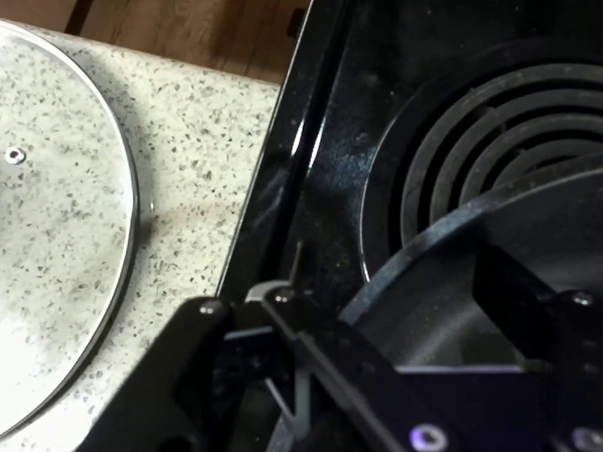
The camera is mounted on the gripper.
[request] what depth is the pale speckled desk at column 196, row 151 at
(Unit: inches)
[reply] 10.8in
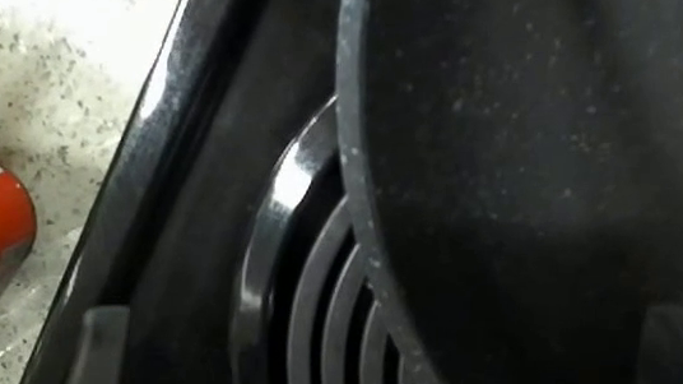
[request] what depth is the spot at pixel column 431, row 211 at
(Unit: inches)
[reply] 9.0in
